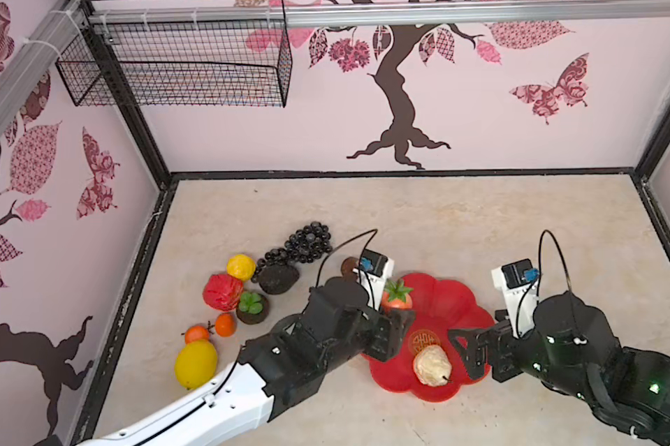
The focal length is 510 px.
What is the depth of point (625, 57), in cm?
107.7
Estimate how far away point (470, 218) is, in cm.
115.3
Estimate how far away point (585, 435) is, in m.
0.843
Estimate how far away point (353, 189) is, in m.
1.210
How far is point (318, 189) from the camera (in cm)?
121.0
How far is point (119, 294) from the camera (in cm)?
108.1
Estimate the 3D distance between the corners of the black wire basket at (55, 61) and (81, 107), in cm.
7.9
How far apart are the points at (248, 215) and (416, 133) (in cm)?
43.7
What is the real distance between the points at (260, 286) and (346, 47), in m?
0.510
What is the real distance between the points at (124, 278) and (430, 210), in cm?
69.2
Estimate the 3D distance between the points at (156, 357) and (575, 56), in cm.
102.5
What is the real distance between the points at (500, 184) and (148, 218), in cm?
84.9
